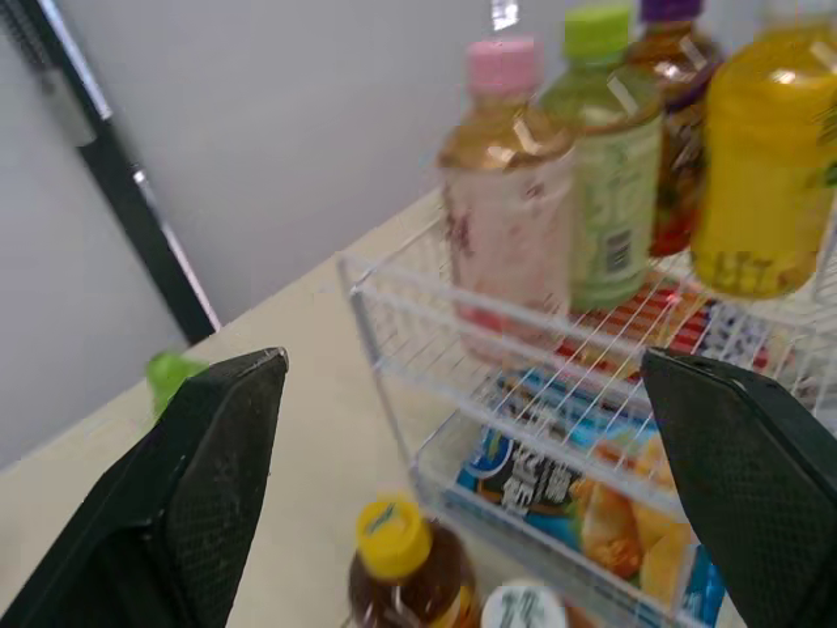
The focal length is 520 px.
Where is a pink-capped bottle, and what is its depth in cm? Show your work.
Position in the image: (506, 157)
Edges: (506, 39), (506, 301)
Size in the image = 301 - 39 = 262 px
Actual size: about 11.1 cm
Distance from the camera = focal length * actual size / size in the image = 520 * 11.1 / 262 = 22.0 cm
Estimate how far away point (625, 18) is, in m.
0.23
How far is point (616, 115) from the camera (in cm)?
23.4
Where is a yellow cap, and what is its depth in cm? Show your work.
Position in the image: (394, 530)
Edges: (393, 499), (393, 578)
Size in the image = 578 - 499 = 79 px
Actual size: about 3.2 cm
Distance from the camera = focal length * actual size / size in the image = 520 * 3.2 / 79 = 21.1 cm
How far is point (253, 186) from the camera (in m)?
0.76
